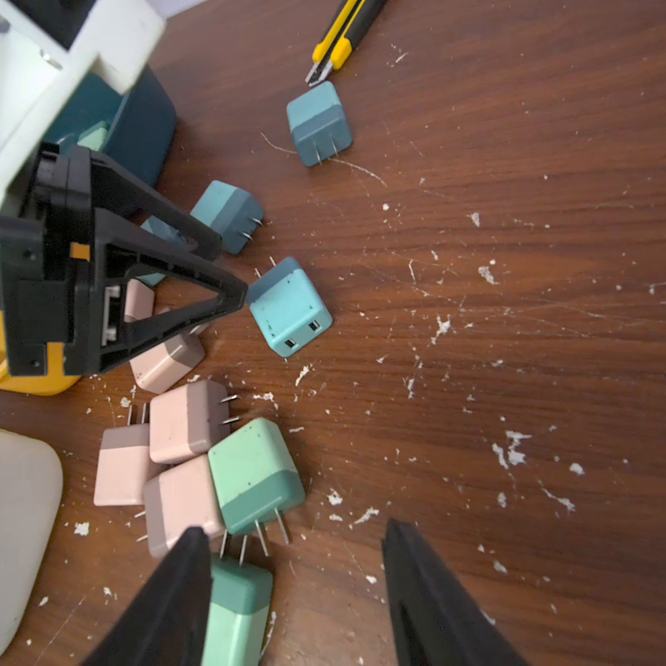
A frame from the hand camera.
> What's the vertical misalignment between the gripper heading and the mint green plug at 236,605, seen in the wrist cam?
a: up: 105 mm b: down: 105 mm
b
> sideways offset the mint green plug at 236,605 vs gripper
a: left: 24 mm b: right: 24 mm
a
> how far forward along the gripper's axis is the mint green plug at 236,605 relative to the finger tips
a: 30 mm b: 46 mm
b
